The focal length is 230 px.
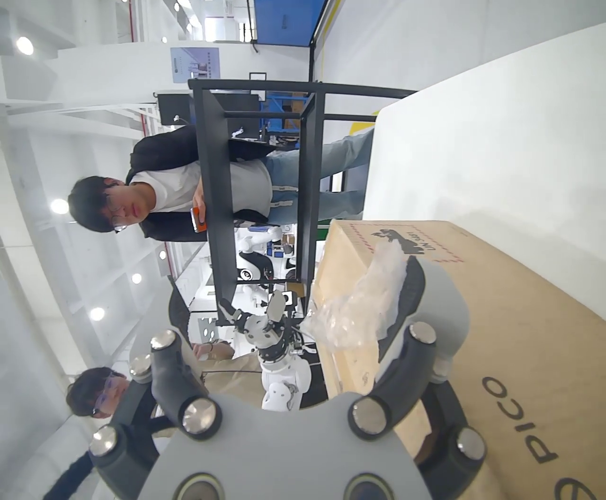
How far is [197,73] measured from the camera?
279.8 cm

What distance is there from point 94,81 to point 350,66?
344.3 cm

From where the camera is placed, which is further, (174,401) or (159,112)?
(159,112)

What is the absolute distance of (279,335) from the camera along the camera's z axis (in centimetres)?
44.5

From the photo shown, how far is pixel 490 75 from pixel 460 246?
0.191m

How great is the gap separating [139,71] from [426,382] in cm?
423.5

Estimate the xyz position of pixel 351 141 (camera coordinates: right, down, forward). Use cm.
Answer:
(23.9, -48.6, 97.7)

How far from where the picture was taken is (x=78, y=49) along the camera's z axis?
2.590 meters

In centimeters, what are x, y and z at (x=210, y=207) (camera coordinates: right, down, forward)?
(-26.7, -13.8, 70.1)

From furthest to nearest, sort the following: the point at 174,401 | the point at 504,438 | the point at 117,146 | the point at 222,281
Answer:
the point at 117,146 > the point at 222,281 > the point at 504,438 > the point at 174,401

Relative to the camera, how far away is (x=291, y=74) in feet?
9.410

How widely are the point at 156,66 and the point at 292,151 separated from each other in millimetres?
3226

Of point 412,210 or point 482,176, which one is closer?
point 482,176

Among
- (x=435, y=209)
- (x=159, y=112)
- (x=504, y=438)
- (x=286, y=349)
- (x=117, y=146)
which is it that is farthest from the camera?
(x=117, y=146)

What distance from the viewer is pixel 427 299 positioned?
8.1 centimetres

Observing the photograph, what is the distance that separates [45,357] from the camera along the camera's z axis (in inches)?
115.56

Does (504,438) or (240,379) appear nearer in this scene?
(504,438)

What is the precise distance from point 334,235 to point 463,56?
3.878ft

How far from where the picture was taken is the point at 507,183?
214mm

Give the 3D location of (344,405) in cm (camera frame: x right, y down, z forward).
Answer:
(1.3, 4.1, 6.1)

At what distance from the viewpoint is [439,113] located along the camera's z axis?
30.0cm

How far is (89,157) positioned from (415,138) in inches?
199.86

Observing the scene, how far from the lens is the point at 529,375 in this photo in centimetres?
11.1
